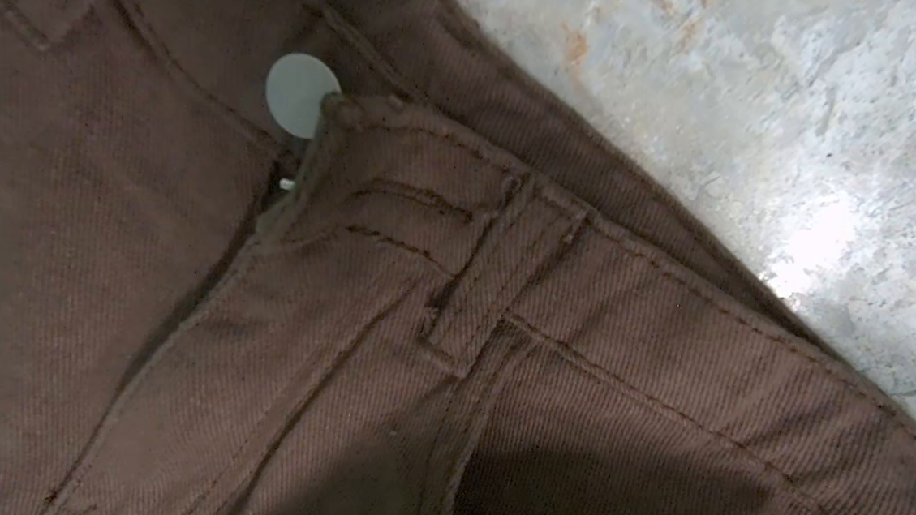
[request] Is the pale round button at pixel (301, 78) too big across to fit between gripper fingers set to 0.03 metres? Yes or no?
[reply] No.
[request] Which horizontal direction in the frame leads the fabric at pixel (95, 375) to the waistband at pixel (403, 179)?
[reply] Right.
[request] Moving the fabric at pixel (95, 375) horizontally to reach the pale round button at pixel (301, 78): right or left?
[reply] Right.
